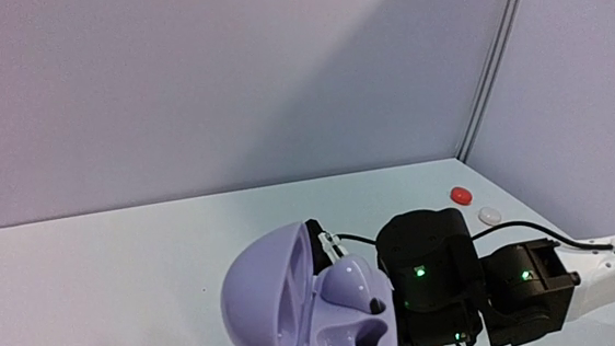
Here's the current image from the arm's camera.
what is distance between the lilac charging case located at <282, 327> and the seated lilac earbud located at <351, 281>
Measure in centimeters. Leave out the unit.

2

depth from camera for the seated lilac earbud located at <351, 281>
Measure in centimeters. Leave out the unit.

9

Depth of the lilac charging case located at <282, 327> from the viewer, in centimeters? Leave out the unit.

7

